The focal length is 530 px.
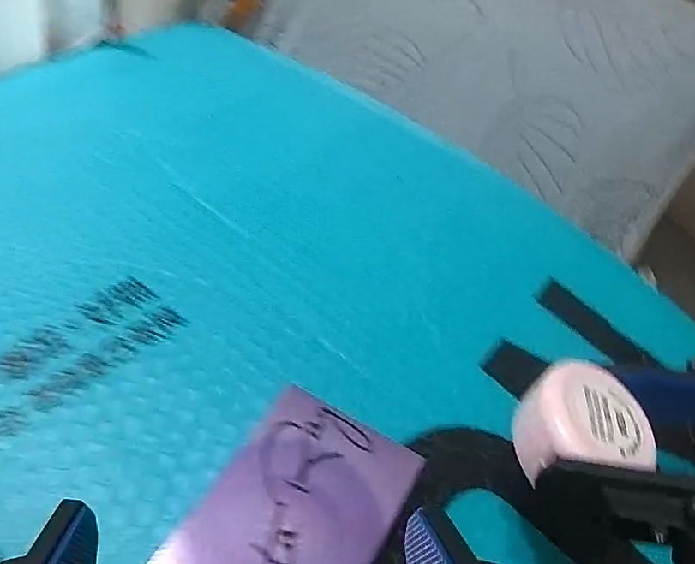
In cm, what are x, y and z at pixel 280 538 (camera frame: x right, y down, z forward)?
(-1.6, 6.8, 12.7)

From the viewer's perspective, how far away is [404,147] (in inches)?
12.78

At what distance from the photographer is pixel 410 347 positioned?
211 millimetres

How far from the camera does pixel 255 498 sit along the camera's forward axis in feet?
0.44

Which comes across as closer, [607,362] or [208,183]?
[607,362]

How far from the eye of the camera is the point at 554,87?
370 millimetres

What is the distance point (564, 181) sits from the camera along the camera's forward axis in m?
0.37

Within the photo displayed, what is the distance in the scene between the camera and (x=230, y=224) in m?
0.24

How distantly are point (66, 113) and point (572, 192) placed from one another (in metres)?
0.35

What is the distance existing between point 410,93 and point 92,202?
0.967ft

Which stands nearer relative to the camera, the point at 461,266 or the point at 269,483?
the point at 269,483

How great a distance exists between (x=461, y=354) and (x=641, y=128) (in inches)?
10.02

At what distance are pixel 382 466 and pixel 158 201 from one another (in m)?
0.17

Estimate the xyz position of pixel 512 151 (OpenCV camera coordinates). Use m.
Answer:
(0.131, -0.105, 0.394)

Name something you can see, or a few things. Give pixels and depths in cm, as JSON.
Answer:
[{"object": "flat purple case", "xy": [278, 540], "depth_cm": 12.7}]

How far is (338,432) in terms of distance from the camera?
15.5 cm

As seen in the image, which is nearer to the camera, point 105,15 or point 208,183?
point 208,183

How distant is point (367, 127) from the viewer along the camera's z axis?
33.2 centimetres
